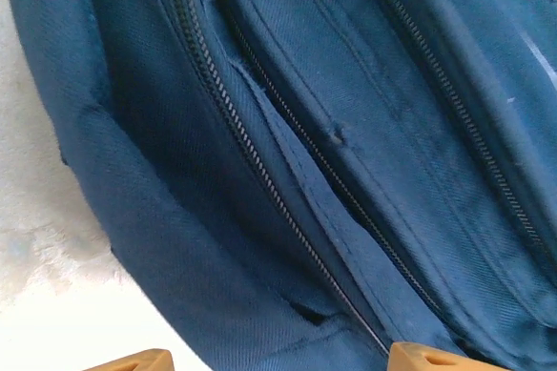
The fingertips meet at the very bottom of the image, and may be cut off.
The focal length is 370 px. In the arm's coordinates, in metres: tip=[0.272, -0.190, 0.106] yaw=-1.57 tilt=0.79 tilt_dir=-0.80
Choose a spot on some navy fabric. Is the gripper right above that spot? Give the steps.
Navy fabric: at (203, 254)
Spot straight below the gripper: (212, 333)
Offset right in the image ≈ -0.006 m
Offset up in the image ≈ 0.027 m
Image right, in the arm's axes = (cos(yaw), sin(yaw)) = (cos(-1.57), sin(-1.57)) = (0.001, -1.000)
Image up, in the arm's axes = (-sin(yaw), cos(yaw)) = (1.000, 0.001)
Move = offset right * image right + offset up * image up = -0.006 * (0.001, -1.000) + 0.027 * (1.000, 0.001) = (0.027, 0.006) m
Goal = tip + move = (0.272, -0.190) + (0.027, 0.006) = (0.299, -0.184) m
Length of the move = sqrt(0.027^2 + 0.006^2) = 0.028 m
Lined up (within 0.02 m)? 0.028 >= 0.02, so no
